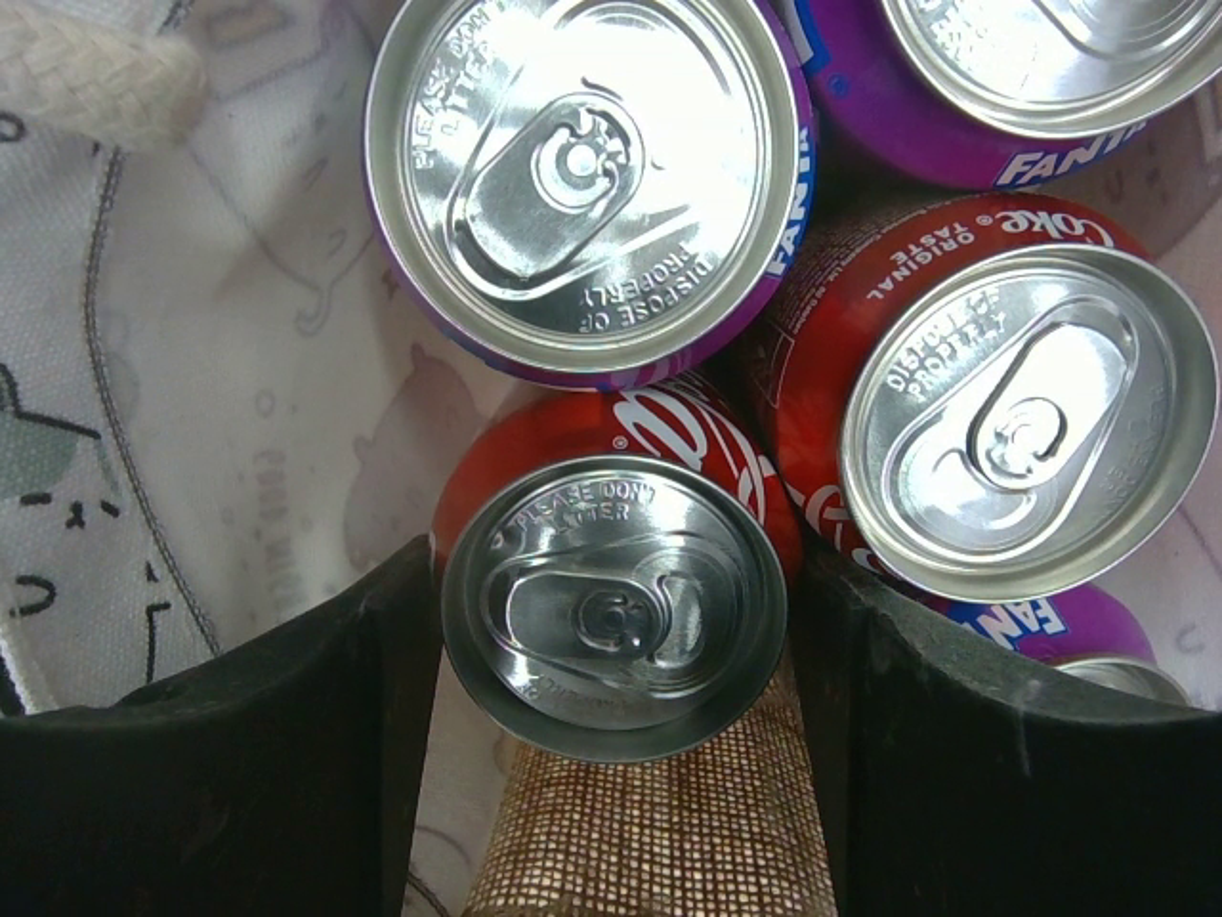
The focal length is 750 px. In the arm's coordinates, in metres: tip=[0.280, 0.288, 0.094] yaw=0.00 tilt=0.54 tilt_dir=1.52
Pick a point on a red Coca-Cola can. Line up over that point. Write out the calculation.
Red Coca-Cola can: pixel (617, 535)
Spot straight below the gripper: (618, 548)
Gap right in the picture ≈ -0.001 m
Gap up in the picture ≈ 0.020 m
Picture right, in the arm's axes = (cos(yaw), sin(yaw)) = (cos(0.00), sin(0.00)) = (1.000, 0.000)
Picture up, in the arm's axes = (-sin(yaw), cos(yaw)) = (0.000, 1.000)
Move = gap right × picture right + gap up × picture up = -0.001 × (1.000, 0.000) + 0.020 × (0.000, 1.000) = (-0.001, 0.020) m
Target = tip + move = (0.280, 0.288) + (-0.001, 0.020) = (0.279, 0.308) m
Distance to move = √((-0.001)² + 0.020²) = 0.02002 m
Lined up to begin with (within 0.02 m)? 0.02002 ≥ 0.02, so no
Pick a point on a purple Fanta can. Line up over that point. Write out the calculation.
Purple Fanta can: pixel (969, 94)
Spot straight below the gripper: (618, 548)
Gap right in the picture ≈ 0.044 m
Gap up in the picture ≈ 0.078 m
Picture right, in the arm's axes = (cos(yaw), sin(yaw)) = (cos(0.00), sin(0.00)) = (1.000, 0.000)
Picture up, in the arm's axes = (-sin(yaw), cos(yaw)) = (0.000, 1.000)
Move = gap right × picture right + gap up × picture up = 0.044 × (1.000, 0.000) + 0.078 × (0.000, 1.000) = (0.044, 0.078) m
Target = tip + move = (0.280, 0.288) + (0.044, 0.078) = (0.324, 0.366) m
Distance to move = √(0.044² + 0.078²) = 0.090 m
Lined up to begin with (within 0.02 m)? 0.090 ≥ 0.02, so no
